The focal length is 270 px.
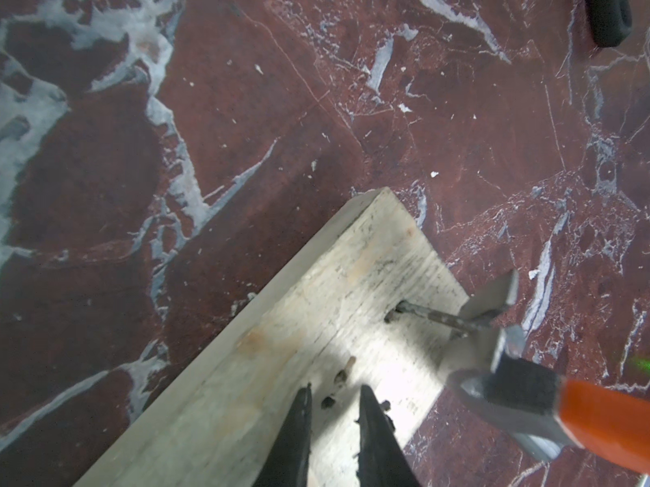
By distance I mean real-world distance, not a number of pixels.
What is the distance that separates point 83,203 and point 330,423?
0.426 feet

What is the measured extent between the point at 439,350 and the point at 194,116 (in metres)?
0.148

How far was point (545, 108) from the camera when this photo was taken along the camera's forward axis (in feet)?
0.632

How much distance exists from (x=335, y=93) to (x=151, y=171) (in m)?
0.098

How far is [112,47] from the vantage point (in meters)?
0.120

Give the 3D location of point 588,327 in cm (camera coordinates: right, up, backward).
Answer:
(20.2, -6.0, -20.2)

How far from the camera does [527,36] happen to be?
0.189m

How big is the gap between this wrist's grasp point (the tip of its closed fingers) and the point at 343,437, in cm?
2.2

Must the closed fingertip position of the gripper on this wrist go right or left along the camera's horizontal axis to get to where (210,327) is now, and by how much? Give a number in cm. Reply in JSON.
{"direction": "left", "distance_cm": 5.6}

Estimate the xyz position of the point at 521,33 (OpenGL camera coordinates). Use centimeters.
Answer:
(13.9, 13.8, -18.7)

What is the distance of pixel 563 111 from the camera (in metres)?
0.198

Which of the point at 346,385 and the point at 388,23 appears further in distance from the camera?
the point at 388,23

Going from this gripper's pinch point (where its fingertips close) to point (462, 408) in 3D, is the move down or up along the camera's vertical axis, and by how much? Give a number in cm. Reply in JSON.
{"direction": "down", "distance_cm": 4.6}

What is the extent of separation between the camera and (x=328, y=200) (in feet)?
0.479

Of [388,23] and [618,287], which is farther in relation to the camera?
[618,287]

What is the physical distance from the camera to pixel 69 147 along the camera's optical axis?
115mm

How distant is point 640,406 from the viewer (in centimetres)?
6.3

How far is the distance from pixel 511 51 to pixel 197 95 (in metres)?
0.205

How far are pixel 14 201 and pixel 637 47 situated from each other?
430 mm

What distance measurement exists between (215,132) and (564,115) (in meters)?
0.244

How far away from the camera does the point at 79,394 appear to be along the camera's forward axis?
11.5cm

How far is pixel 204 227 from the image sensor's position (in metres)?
0.129

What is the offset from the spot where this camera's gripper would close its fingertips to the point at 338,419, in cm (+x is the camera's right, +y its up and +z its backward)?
(0.2, -1.3, -0.9)

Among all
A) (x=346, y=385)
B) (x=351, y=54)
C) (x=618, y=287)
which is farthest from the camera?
(x=618, y=287)

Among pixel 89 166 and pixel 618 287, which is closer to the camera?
pixel 89 166

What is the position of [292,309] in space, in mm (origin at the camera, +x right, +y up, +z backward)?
(-12, -22, -100)

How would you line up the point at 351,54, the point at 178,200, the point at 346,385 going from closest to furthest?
the point at 346,385, the point at 178,200, the point at 351,54
